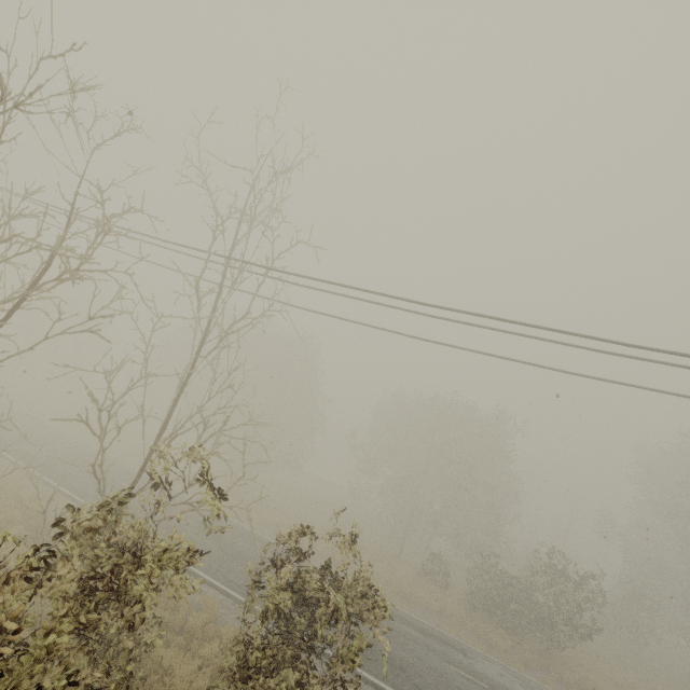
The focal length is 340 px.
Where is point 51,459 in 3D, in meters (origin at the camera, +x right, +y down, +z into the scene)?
(-16.58, 6.48, 19.47)

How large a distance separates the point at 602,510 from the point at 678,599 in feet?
38.2

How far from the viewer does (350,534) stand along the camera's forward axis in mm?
7117

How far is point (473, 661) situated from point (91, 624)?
1784 centimetres

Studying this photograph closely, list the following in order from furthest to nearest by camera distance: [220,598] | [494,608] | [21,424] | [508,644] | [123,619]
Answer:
[21,424]
[494,608]
[508,644]
[220,598]
[123,619]

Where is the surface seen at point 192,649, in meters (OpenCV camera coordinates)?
(-4.25, 8.49, 9.62)

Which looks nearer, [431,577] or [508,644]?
[508,644]

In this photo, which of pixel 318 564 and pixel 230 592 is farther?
pixel 318 564

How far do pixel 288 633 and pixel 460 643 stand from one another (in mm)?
15254

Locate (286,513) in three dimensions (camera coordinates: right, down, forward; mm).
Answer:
(-4779, 13724, 28062)

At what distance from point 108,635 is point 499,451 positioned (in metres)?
32.3

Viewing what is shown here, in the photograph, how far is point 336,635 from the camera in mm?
6711

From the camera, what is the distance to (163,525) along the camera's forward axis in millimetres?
16766

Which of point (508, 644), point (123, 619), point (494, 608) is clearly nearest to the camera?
point (123, 619)

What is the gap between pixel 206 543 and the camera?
16562 mm

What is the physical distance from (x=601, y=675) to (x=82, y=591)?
1098 inches

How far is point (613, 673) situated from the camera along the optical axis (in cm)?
2072

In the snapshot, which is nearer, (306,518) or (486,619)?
(486,619)

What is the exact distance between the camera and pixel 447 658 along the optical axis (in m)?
14.7

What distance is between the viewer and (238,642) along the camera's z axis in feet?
21.5
